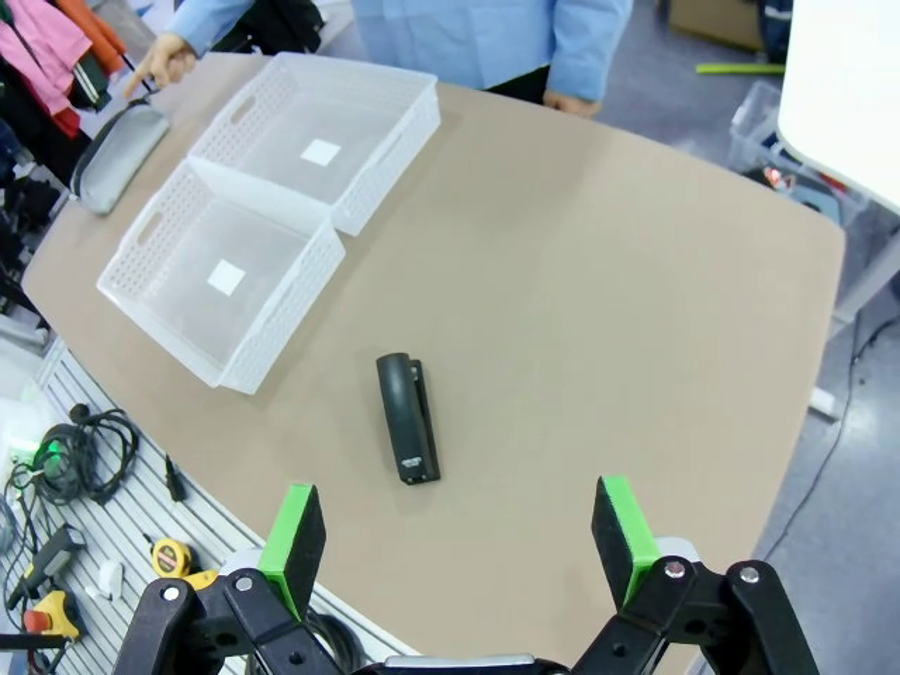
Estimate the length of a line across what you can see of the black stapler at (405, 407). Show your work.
Real span: about 11.7 cm
Opposite edges: (396, 353), (419, 482)
Span in the image = sqrt((419 - 396)^2 + (482 - 353)^2) = 131 px
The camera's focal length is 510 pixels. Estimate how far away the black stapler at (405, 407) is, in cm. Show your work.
Distance from the camera = focal length * real span / span in the image = 510 * 11.7 / 131 = 45.5 cm
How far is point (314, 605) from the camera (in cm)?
57.2
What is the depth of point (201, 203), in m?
0.645
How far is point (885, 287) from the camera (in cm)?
123.9
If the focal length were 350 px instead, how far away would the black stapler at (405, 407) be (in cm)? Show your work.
Distance from the camera = focal length * real span / span in the image = 350 * 11.7 / 131 = 31.3 cm
